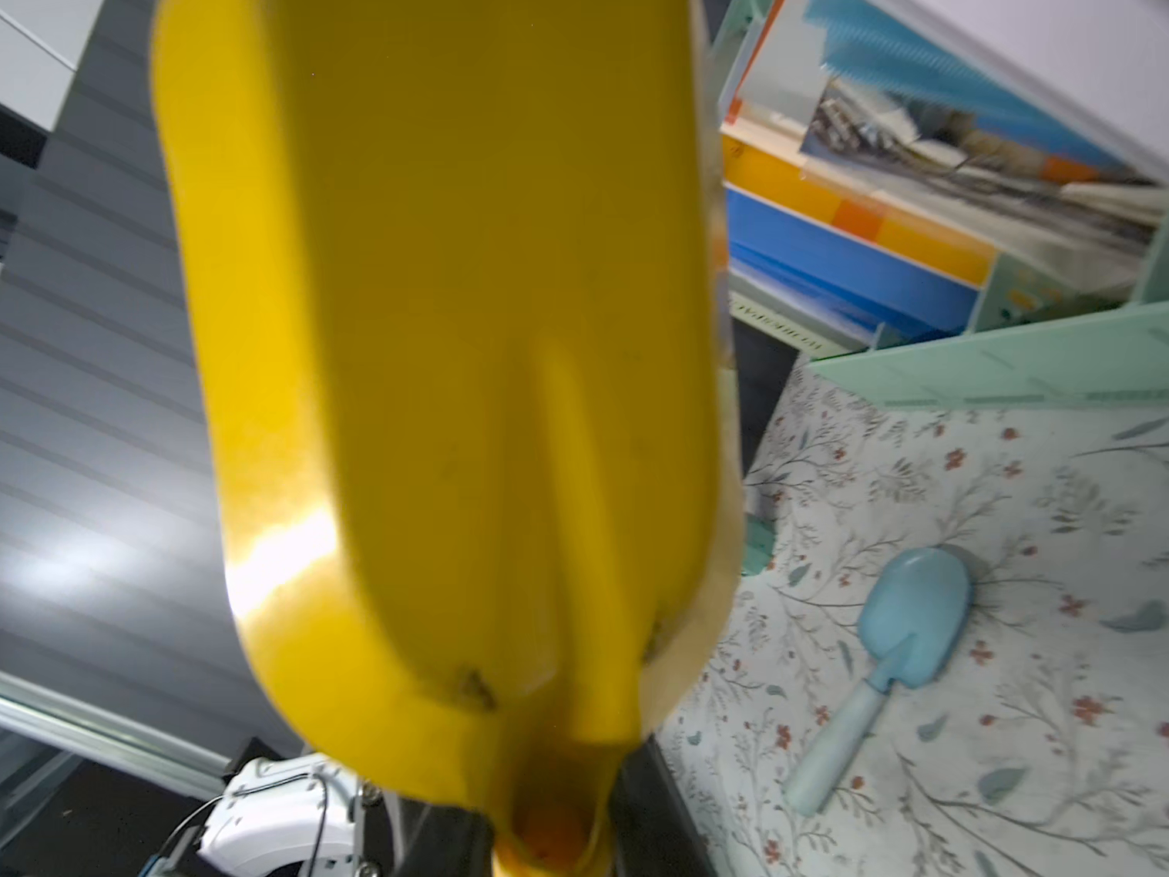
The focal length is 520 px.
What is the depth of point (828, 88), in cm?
27.6
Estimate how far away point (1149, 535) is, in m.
0.263
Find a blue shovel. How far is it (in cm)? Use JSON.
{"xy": [912, 616], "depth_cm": 35.5}
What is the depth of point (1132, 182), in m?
0.245
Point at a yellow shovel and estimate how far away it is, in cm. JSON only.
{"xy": [445, 173], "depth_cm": 5.6}
